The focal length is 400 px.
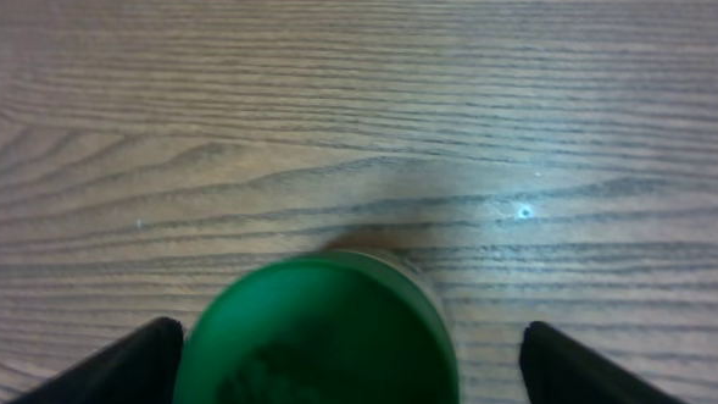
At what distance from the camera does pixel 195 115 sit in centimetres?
19.2

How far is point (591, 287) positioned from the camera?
15.4cm

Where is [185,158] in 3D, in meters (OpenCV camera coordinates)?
(-0.084, -0.021, 0.191)

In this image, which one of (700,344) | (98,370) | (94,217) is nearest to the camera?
(98,370)

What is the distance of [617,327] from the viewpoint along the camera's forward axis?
151 millimetres

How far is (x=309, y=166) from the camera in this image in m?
0.179

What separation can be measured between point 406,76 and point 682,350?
15.1 cm

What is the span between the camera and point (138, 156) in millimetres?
196

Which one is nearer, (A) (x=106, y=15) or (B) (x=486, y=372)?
(B) (x=486, y=372)

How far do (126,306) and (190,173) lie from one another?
7.1cm

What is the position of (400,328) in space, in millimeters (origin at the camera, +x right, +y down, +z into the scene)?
(8, 26, 81)

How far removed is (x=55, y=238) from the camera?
200 millimetres

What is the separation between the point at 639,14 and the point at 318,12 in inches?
5.39

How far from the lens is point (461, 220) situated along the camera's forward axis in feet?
0.543

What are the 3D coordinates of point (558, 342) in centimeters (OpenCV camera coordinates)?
(4.1, 2.9, 8.1)

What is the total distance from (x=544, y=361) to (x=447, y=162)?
3.85 inches

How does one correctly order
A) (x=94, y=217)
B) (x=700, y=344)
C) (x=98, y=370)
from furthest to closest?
(x=94, y=217) → (x=700, y=344) → (x=98, y=370)

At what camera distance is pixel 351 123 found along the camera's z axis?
0.584 feet

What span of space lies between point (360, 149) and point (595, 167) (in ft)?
0.316

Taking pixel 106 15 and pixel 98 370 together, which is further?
pixel 106 15

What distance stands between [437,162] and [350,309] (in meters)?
0.102

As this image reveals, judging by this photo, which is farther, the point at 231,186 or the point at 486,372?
the point at 231,186

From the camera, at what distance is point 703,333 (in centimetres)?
14.6
